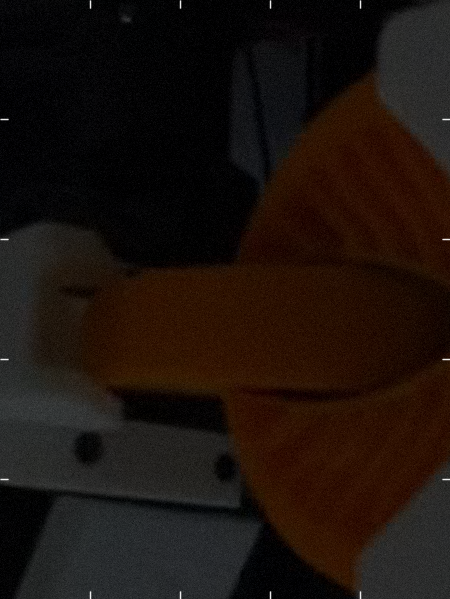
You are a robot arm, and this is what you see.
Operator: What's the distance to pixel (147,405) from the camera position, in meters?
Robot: approximately 0.269 m
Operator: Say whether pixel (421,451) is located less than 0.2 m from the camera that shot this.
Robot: yes
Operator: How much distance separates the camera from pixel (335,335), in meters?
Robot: approximately 0.162 m
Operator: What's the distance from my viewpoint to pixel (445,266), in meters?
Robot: approximately 0.153 m
